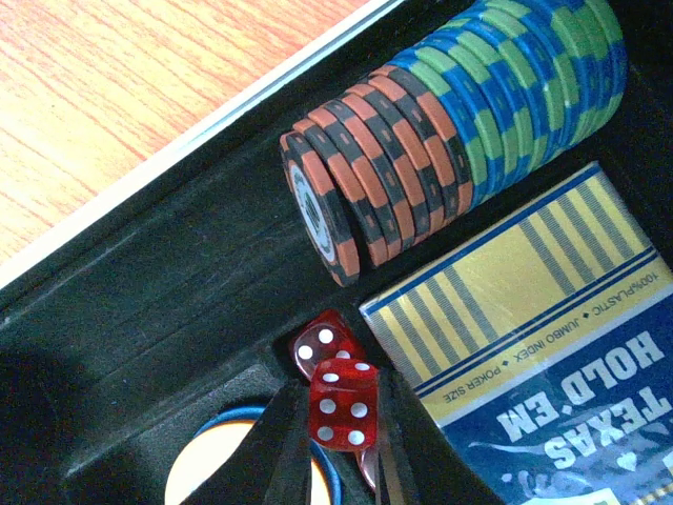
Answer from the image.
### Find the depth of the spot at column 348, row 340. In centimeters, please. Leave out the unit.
10.5

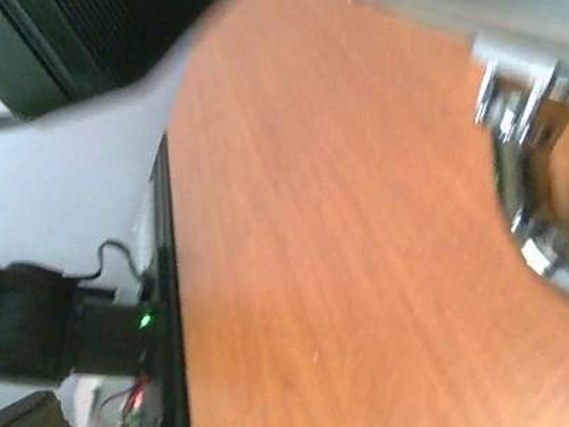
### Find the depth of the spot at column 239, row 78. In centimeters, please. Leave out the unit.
41.4

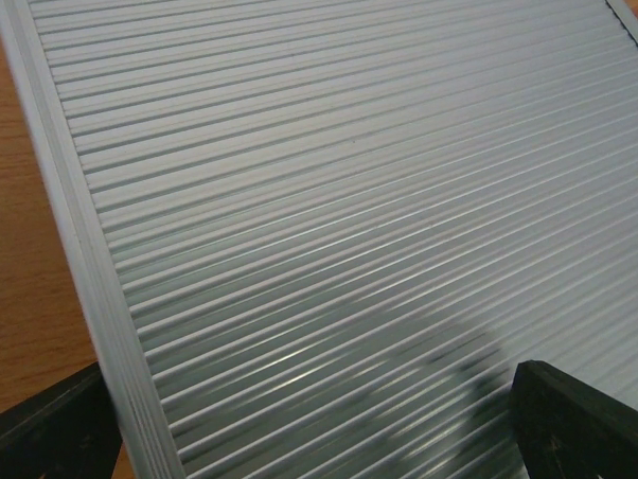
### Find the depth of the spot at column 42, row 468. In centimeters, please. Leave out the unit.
6.8

